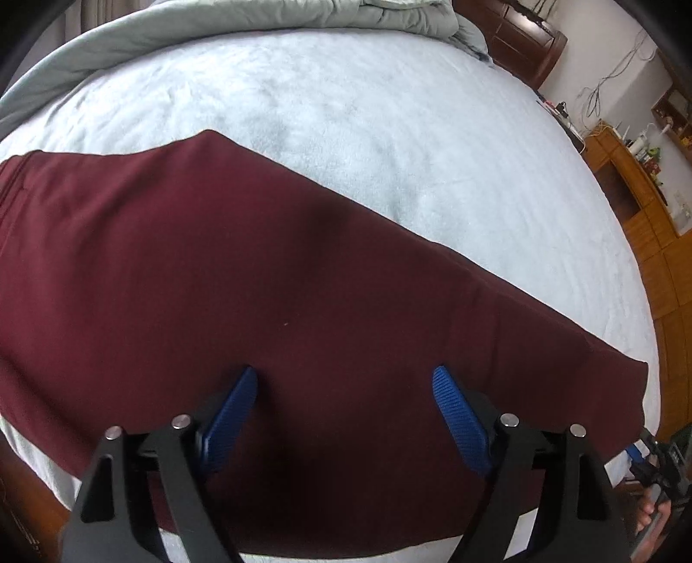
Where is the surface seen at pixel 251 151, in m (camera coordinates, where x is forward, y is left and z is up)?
(0.178, 0.073, 0.113)

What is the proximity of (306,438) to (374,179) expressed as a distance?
0.194 m

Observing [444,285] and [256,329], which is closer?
[256,329]

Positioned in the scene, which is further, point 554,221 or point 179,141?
point 554,221

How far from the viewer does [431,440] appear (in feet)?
0.427

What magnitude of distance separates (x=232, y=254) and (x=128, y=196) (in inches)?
4.11

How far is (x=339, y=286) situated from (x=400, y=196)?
0.106 m

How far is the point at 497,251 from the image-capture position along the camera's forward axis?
214 millimetres

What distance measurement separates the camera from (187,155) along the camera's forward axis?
6.18 inches

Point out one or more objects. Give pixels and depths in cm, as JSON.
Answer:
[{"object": "maroon pants", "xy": [268, 276], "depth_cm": 13.9}, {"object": "pale blue bedsheet", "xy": [389, 129], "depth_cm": 25.9}]

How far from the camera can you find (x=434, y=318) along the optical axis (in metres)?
0.157

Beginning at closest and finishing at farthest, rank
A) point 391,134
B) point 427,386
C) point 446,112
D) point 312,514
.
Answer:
point 312,514 < point 427,386 < point 391,134 < point 446,112

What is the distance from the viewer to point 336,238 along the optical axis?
15.9 centimetres

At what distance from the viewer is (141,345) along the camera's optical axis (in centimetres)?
10.8

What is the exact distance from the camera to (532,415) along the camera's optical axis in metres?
0.147

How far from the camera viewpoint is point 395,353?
0.472 feet

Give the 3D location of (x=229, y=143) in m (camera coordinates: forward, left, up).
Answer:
(0.172, 0.092, 0.120)

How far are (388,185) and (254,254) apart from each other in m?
0.128
